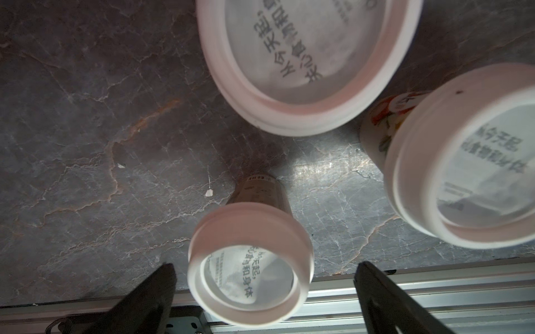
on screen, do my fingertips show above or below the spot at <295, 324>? Above.
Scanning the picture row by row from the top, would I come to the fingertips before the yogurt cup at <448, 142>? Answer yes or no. No.
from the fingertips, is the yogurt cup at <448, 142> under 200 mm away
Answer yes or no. Yes.
